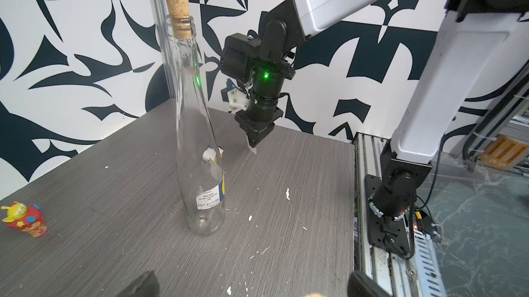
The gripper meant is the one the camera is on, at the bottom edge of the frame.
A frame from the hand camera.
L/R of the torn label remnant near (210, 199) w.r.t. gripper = left
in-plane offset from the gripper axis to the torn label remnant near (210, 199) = 6.2 cm left, 9.5 cm down
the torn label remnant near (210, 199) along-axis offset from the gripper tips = 20.6 cm
